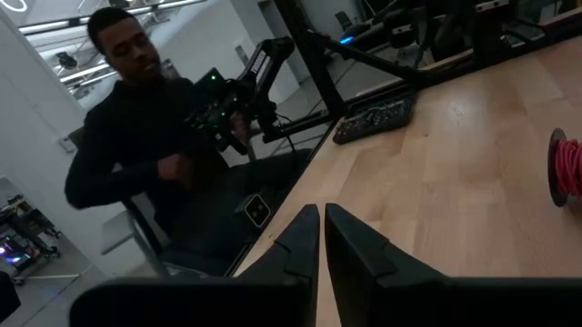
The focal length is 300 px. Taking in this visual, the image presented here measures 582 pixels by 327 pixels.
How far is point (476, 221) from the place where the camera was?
0.957 feet

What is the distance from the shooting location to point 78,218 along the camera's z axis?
221.4 cm

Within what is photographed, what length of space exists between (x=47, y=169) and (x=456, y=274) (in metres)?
2.671

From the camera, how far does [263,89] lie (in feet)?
2.888

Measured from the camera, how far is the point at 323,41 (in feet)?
2.379

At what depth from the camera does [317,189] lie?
51.6 cm

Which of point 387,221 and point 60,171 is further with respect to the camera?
point 60,171

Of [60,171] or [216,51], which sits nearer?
[60,171]

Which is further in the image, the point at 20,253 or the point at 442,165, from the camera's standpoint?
the point at 20,253

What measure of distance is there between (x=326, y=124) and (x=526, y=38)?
1.508 ft

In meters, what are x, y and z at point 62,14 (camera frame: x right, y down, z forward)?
(-2.861, -1.855, 3.615)

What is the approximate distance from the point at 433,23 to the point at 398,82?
0.252 meters

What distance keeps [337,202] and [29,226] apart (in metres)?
4.521

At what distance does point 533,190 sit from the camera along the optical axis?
0.290 meters

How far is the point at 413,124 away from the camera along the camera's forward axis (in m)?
0.547

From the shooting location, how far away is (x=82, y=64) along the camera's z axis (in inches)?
167.00

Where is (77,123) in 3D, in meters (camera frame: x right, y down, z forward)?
(-1.682, -0.325, 2.279)
